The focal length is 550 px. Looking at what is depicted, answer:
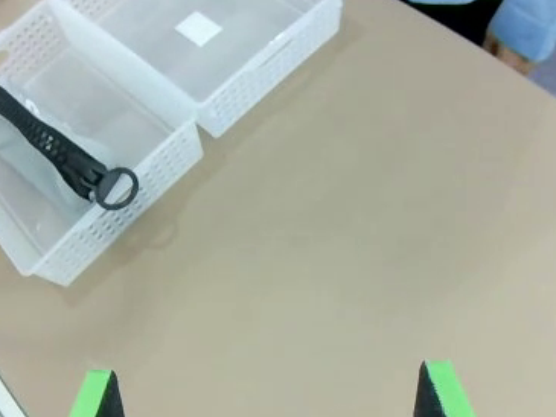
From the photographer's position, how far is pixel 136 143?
57.1 centimetres

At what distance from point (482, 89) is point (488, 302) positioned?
22.9 cm

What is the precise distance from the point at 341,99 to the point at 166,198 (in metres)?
0.205

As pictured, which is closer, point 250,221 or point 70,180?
point 70,180

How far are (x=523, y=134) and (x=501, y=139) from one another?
2.5 cm

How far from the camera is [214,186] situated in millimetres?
539

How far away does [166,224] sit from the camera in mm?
529

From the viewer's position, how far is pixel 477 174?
1.670ft

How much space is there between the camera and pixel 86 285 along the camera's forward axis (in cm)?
51.2

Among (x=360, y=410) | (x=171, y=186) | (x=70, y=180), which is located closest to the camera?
(x=360, y=410)

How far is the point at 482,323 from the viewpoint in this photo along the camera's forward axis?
0.450 metres

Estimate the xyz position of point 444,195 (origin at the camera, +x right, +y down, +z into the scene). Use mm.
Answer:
(156, -13, 505)

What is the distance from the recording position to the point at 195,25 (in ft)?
2.084

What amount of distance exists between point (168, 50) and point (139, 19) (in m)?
0.077

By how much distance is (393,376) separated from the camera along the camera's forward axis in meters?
0.441

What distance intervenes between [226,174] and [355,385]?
0.237 meters

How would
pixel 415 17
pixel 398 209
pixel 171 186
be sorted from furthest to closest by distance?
pixel 415 17
pixel 171 186
pixel 398 209

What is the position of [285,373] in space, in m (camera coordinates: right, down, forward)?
(0.007, 0.140, 0.455)

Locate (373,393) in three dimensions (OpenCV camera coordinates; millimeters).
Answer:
(80, 153, 438)

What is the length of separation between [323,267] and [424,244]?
0.306 feet

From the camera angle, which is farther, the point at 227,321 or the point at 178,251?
the point at 178,251

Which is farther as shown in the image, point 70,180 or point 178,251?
point 178,251

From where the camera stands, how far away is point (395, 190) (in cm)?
51.2
